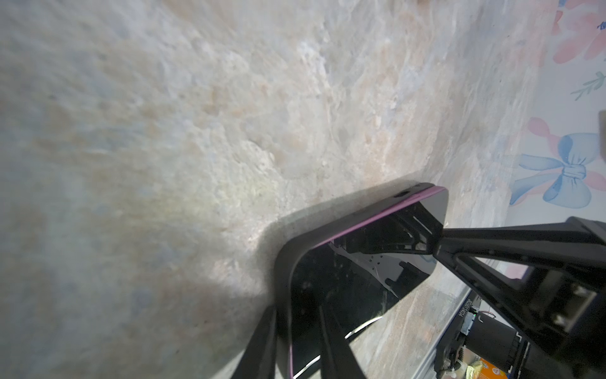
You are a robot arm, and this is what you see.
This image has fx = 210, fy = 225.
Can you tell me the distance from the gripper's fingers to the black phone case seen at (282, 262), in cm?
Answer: Estimated at 2.6 cm.
